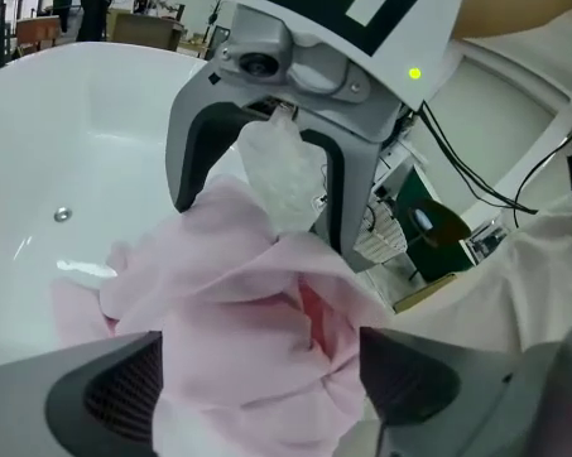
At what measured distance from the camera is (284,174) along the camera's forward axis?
61.14 inches

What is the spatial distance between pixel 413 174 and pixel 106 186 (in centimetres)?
243.0

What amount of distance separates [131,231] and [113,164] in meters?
0.41

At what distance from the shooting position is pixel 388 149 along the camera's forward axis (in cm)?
226.8

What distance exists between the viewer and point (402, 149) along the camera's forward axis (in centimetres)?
211.9

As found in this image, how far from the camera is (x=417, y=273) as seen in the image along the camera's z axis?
1.77 metres

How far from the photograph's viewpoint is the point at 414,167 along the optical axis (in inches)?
71.55

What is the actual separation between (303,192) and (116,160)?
1.27 metres

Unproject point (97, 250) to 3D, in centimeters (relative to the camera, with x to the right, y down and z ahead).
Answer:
(-60.9, 6.4, 44.4)

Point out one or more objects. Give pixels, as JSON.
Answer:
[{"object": "cloth", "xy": [250, 323]}]

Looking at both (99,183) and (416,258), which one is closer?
(99,183)

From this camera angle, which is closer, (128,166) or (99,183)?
(99,183)

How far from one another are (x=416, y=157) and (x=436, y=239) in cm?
135.5

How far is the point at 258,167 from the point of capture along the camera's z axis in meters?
1.43

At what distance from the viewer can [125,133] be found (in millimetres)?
754

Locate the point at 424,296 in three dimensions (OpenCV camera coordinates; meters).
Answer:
(0.878, 0.406, 1.024)

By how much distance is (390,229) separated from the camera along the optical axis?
0.90 metres
